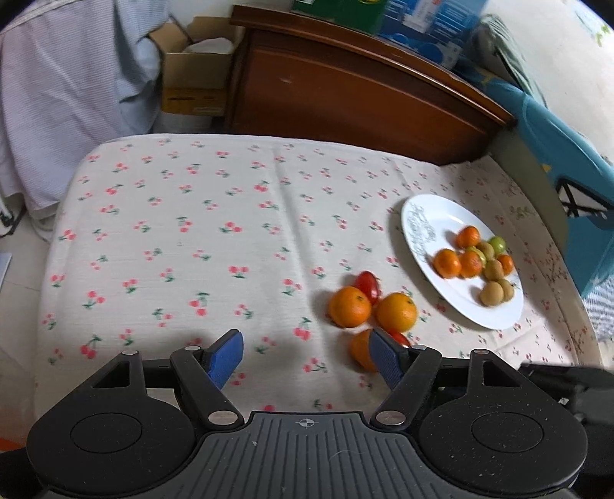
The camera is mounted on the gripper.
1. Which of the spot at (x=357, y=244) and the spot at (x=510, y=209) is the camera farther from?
spot at (x=510, y=209)
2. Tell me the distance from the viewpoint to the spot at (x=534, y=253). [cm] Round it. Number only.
34
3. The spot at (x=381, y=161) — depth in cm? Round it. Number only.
40
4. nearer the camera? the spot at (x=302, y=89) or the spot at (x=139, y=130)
spot at (x=302, y=89)
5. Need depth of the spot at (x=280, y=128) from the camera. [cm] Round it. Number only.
40
